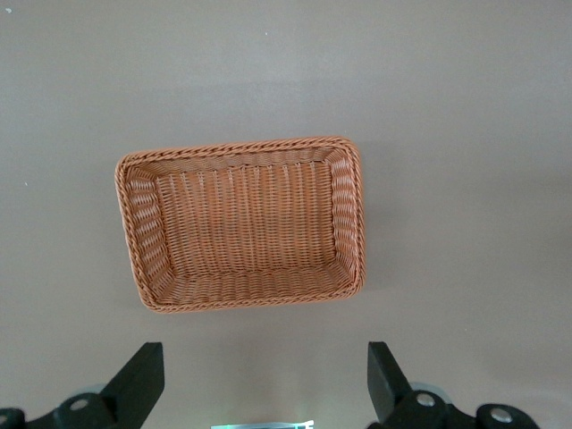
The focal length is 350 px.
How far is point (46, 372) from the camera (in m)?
0.611
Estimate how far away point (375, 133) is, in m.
0.534
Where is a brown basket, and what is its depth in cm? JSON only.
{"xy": [242, 147], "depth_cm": 47.6}
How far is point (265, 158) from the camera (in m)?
0.511
